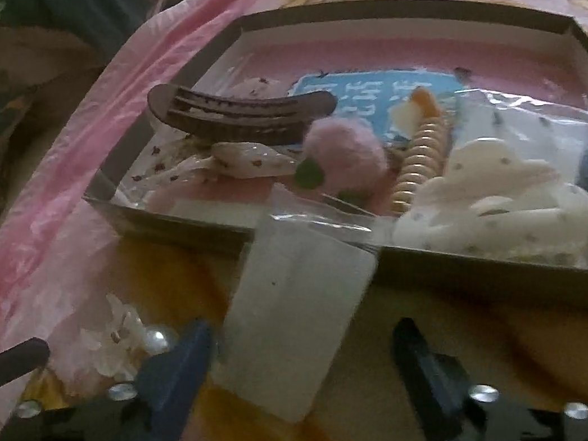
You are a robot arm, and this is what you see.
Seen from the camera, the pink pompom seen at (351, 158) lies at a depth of 14.5 centimetres.
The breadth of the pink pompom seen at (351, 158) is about 3.6 centimetres.
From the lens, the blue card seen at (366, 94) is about 20.4 centimetres away.
